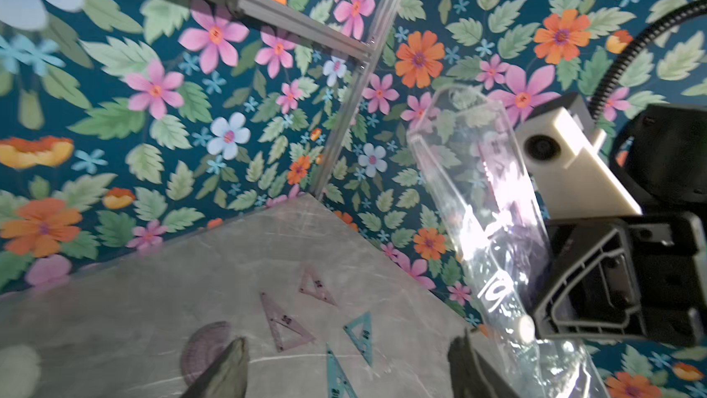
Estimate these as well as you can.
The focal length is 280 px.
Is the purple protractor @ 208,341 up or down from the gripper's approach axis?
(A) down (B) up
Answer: (A)
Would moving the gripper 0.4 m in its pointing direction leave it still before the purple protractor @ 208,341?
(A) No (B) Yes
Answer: (A)
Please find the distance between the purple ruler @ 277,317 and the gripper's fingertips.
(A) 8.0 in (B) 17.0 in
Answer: (B)
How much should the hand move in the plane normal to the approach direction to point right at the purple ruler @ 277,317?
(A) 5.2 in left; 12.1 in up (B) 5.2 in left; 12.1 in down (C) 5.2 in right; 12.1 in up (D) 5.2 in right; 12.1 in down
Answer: (B)
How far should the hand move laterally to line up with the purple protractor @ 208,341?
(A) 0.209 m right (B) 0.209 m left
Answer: (B)
